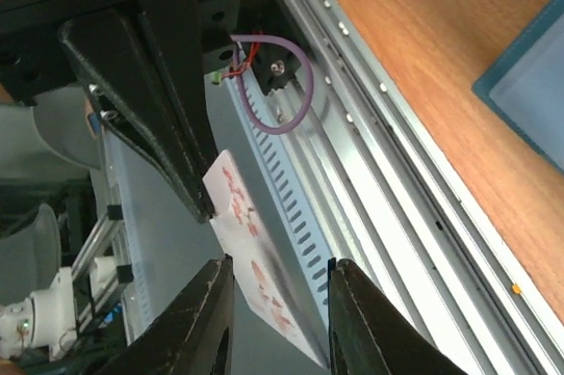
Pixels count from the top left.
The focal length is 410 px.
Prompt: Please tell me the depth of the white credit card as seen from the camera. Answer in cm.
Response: 11.4 cm

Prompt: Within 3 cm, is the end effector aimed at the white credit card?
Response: Yes

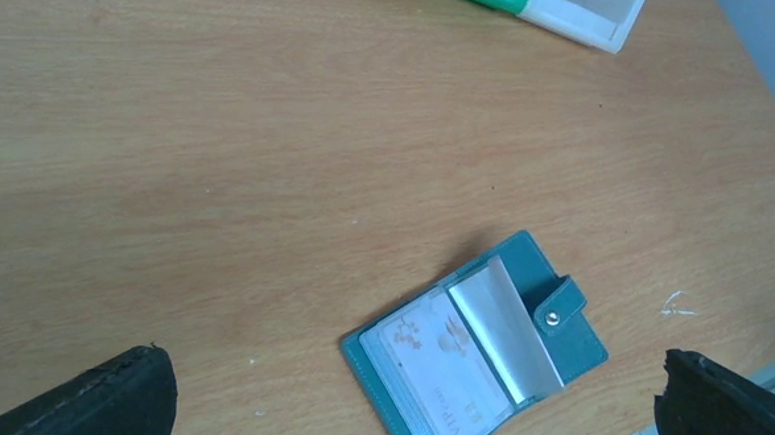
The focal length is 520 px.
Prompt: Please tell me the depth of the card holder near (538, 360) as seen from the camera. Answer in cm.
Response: 33.3 cm

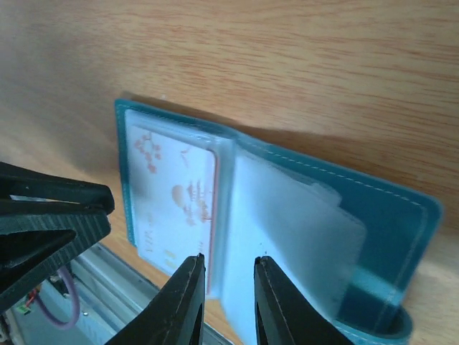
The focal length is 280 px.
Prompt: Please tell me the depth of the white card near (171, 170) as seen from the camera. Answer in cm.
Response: 13.9 cm

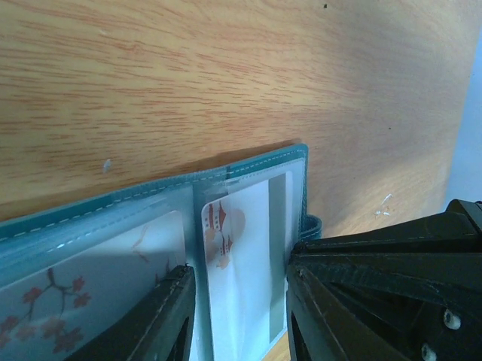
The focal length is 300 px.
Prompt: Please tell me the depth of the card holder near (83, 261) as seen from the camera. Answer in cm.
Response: 7.3 cm

